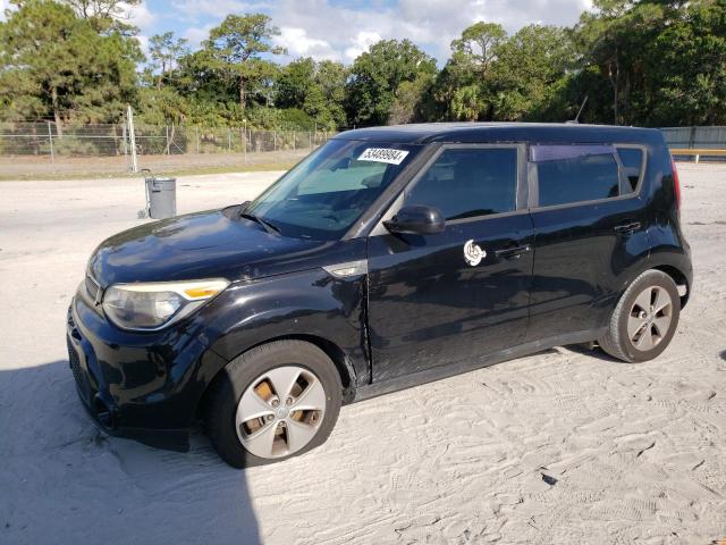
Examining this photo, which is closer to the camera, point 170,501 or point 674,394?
point 170,501

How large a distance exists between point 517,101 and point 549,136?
190 feet

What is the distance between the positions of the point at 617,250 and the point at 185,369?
3091mm

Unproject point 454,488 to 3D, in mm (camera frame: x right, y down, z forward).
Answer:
(474, 1122, 3090)

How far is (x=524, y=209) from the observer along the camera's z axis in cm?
391

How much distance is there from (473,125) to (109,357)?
8.91ft

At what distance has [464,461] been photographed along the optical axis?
131 inches

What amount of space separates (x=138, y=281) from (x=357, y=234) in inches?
46.9

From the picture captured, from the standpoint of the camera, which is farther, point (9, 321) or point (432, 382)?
point (9, 321)

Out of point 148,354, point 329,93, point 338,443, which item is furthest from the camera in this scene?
point 329,93

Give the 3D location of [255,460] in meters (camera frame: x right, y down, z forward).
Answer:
(-0.58, 1.01, 3.21)

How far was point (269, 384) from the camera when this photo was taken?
3.14 meters

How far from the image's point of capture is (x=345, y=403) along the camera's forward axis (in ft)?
11.8

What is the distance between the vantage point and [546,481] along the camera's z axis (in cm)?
316

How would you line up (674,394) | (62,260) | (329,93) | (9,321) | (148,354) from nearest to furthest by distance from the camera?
1. (148,354)
2. (674,394)
3. (9,321)
4. (62,260)
5. (329,93)

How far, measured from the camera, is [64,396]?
401 cm

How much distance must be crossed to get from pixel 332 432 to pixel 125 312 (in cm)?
142

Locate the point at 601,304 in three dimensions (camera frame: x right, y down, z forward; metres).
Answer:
(1.74, 0.24, 4.34)

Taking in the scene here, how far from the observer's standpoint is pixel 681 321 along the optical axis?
561 centimetres

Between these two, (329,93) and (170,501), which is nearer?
(170,501)

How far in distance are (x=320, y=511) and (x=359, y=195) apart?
181 centimetres

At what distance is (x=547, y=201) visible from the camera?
4012 mm

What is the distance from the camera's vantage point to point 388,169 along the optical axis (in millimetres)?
3658
